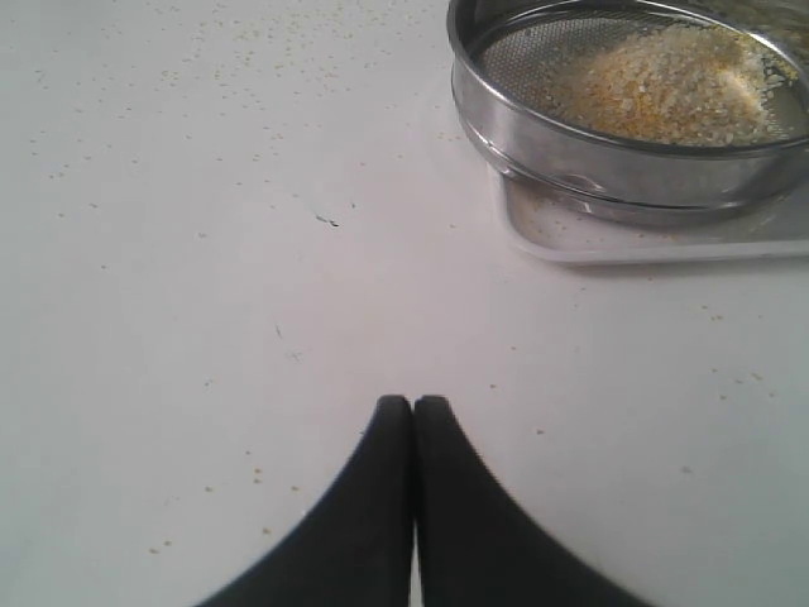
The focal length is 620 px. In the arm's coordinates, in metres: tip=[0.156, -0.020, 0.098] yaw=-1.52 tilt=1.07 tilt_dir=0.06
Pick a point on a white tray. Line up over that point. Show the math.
White tray: pixel (549, 230)
Where the gripper would land: (412, 595)
Offset right in the picture ≈ 0.069 m
Offset up in the picture ≈ 0.163 m
Picture right, in the arm's axes = (cos(yaw), sin(yaw)) = (cos(-1.52), sin(-1.52)) = (0.051, -0.999)
Picture up, in the arm's axes = (-sin(yaw), cos(yaw)) = (0.999, 0.051)
Move = offset right × picture right + offset up × picture up = 0.069 × (0.051, -0.999) + 0.163 × (0.999, 0.051) = (0.166, -0.061) m
Goal = tip + move = (0.156, -0.020) + (0.166, -0.061) = (0.322, -0.081) m
Distance to move = √(0.166² + (-0.061)²) = 0.177 m
Lined up before moving (within 0.02 m)? 0.177 ≥ 0.02, so no
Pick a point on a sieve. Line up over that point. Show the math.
Sieve: pixel (515, 47)
Where the gripper would land: (412, 595)
Offset right in the picture ≈ 0.066 m
Offset up in the picture ≈ 0.302 m
Picture right, in the arm's axes = (cos(yaw), sin(yaw)) = (cos(-1.52), sin(-1.52)) = (0.051, -0.999)
Picture up, in the arm's axes = (-sin(yaw), cos(yaw)) = (0.999, 0.051)
Move = offset right × picture right + offset up × picture up = 0.066 × (0.051, -0.999) + 0.302 × (0.999, 0.051) = (0.305, -0.051) m
Goal = tip + move = (0.156, -0.020) + (0.305, -0.051) = (0.461, -0.071) m
Distance to move = √(0.305² + (-0.051)²) = 0.309 m
Lined up before moving (within 0.02 m)? 0.309 ≥ 0.02, so no
